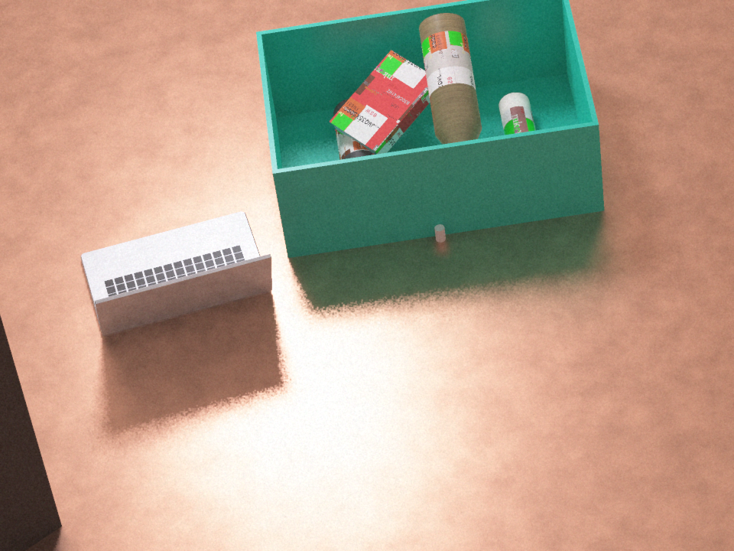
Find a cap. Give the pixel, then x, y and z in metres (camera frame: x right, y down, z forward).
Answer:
(440, 233), at (0.136, -0.078, 5.227)

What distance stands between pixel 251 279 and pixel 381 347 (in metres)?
0.267

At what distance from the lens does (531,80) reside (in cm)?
552.4

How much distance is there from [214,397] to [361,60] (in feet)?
2.638

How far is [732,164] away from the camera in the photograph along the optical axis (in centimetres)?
530.5

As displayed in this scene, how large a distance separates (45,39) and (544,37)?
1.057 m

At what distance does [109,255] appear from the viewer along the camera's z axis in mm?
5297

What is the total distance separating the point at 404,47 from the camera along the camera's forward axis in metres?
5.436

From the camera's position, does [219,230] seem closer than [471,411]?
No

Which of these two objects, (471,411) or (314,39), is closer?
(471,411)

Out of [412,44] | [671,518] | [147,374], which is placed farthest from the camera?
[412,44]

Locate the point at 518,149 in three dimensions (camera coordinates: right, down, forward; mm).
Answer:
(277, -230, 5122)

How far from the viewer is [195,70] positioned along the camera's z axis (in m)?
5.659

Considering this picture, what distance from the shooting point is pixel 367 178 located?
5.134 m

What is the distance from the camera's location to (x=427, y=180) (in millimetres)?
5154

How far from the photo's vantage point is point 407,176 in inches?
202.39

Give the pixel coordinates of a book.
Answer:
[384,104]

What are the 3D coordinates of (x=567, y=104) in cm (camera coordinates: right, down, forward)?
(39.1, -33.3, 546.5)

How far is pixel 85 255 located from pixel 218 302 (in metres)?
0.303
